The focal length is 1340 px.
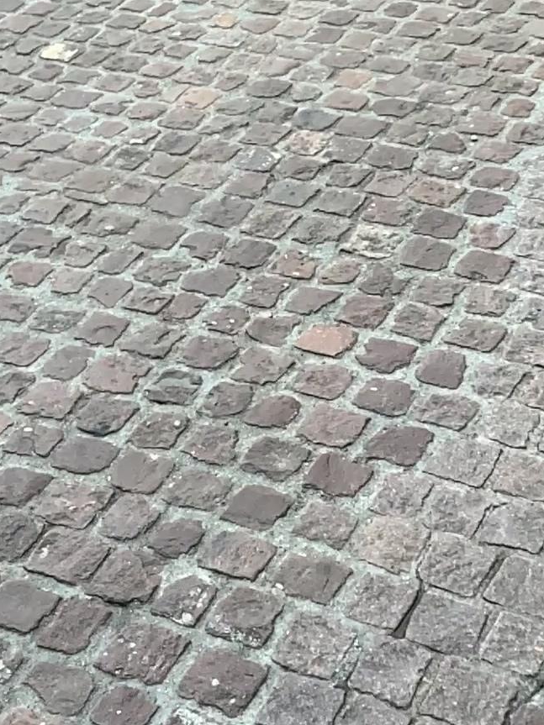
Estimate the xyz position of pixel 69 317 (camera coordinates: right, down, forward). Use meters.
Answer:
(-0.38, -0.08, 2.57)

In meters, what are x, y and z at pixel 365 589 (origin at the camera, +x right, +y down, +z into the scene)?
(0.13, 0.33, 1.93)

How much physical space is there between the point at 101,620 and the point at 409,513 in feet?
1.60

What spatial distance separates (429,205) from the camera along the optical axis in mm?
2781

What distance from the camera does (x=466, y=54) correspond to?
335 cm

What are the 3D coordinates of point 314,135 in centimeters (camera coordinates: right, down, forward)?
(10, -52, 307)

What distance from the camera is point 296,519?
2058mm

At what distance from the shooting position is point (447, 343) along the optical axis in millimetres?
2396

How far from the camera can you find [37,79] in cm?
349

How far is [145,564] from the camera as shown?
201cm

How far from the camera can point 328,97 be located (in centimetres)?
322

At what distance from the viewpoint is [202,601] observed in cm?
194

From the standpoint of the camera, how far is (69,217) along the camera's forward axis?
2880 millimetres
